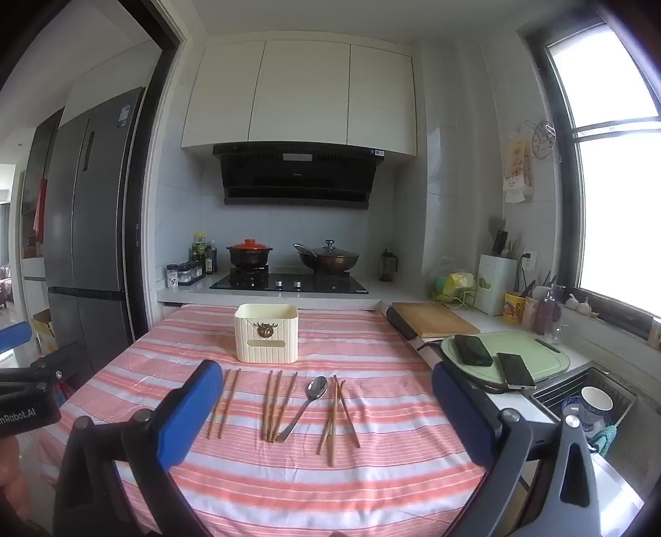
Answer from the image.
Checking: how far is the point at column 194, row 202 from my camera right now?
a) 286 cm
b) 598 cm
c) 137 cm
c) 137 cm
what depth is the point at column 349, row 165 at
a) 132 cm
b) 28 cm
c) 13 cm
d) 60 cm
a) 132 cm
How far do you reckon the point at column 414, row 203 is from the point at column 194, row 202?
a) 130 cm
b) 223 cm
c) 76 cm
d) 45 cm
a) 130 cm
